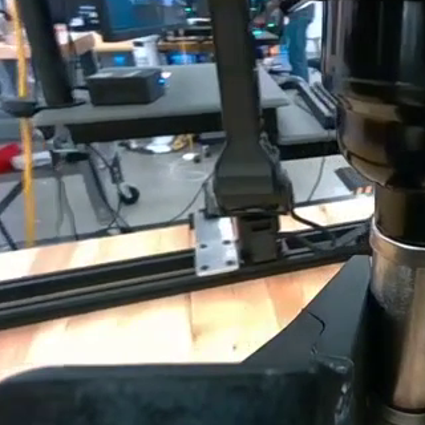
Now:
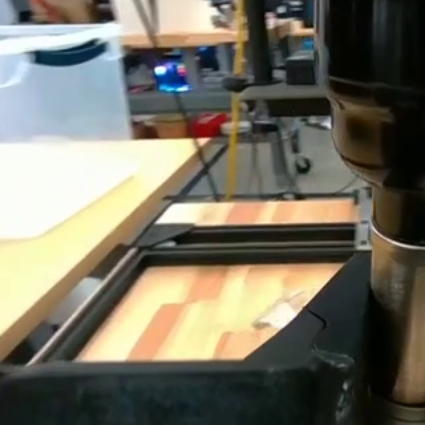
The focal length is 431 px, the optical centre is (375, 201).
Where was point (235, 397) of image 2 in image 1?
on the gripper
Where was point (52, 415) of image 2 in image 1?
on the gripper
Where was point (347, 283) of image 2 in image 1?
on the gripper
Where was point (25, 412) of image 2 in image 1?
on the gripper
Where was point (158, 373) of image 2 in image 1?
on the gripper
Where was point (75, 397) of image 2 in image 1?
on the gripper
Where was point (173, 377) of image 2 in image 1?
on the gripper
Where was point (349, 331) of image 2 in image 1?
on the gripper
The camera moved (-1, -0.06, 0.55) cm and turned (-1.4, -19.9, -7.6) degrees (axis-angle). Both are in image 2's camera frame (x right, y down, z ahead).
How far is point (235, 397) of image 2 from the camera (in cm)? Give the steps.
In image 1: it moves with the camera, so can't triangulate
Depth by eye ≈ 3.5 cm
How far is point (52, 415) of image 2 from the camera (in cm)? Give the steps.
In image 1: it moves with the camera, so can't triangulate
Depth by eye ≈ 3.5 cm
